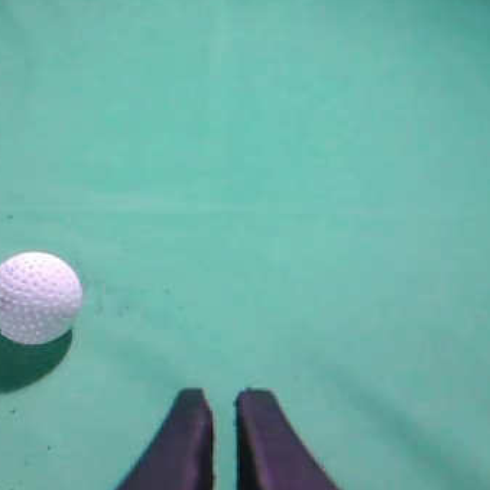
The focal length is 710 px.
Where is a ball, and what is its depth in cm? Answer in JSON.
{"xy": [35, 298], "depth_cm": 29.5}
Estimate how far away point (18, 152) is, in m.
0.450
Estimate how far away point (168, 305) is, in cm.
33.5
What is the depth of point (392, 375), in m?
0.298
